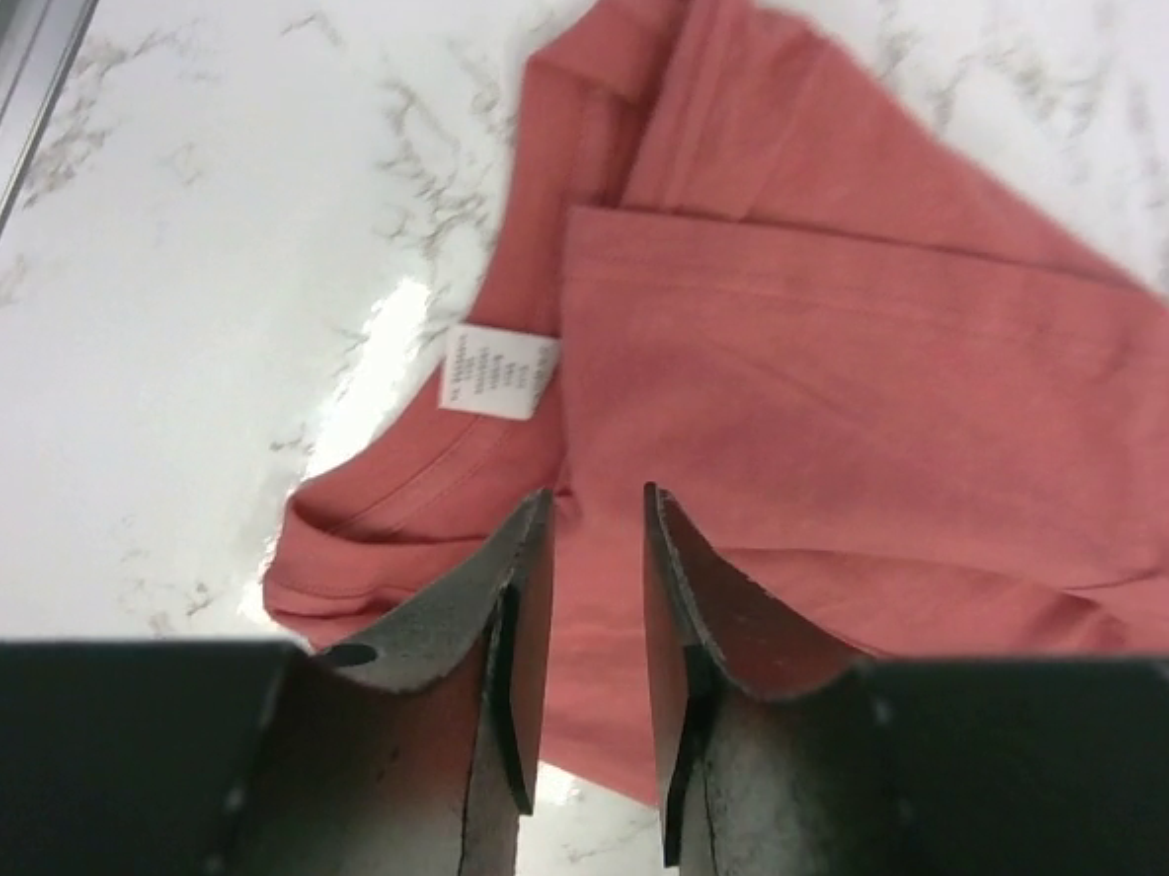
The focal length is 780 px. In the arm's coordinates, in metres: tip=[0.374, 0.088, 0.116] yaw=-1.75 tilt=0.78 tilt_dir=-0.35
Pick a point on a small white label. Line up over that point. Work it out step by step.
Small white label: at (498, 371)
Going straight down, the gripper lands at: (550, 439)
Offset right in the picture ≈ -0.015 m
Offset up in the picture ≈ 0.021 m
Picture right, in the arm's axes = (cos(yaw), sin(yaw)) = (cos(-1.75), sin(-1.75)) = (-0.178, -0.984)
Picture up, in the arm's axes = (-sin(yaw), cos(yaw)) = (0.984, -0.178)
Move = offset right · picture right + offset up · picture up = -0.015 · (-0.178, -0.984) + 0.021 · (0.984, -0.178) = (0.023, 0.011) m
New position = tip + move = (0.374, 0.088) + (0.023, 0.011) = (0.397, 0.099) m
Distance to move = √(0.023² + 0.011²) = 0.025 m
Lined up already (within 0.02 m)? 0.025 ≥ 0.02, so no
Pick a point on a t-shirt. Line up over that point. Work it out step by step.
T-shirt: at (923, 415)
Going straight down, the gripper lands at: (550, 439)
Offset right in the picture ≈ 0.123 m
Offset up in the picture ≈ 0.005 m
Picture right, in the arm's axes = (cos(yaw), sin(yaw)) = (cos(-1.75), sin(-1.75)) = (-0.178, -0.984)
Picture up, in the arm's axes = (-sin(yaw), cos(yaw)) = (0.984, -0.178)
Move = offset right · picture right + offset up · picture up = 0.123 · (-0.178, -0.984) + 0.005 · (0.984, -0.178) = (-0.017, -0.122) m
New position = tip + move = (0.374, 0.088) + (-0.017, -0.122) = (0.357, -0.034) m
Distance to move = √((-0.017)² + (-0.122)²) = 0.123 m
Lined up already (within 0.02 m)? 0.123 ≥ 0.02, so no
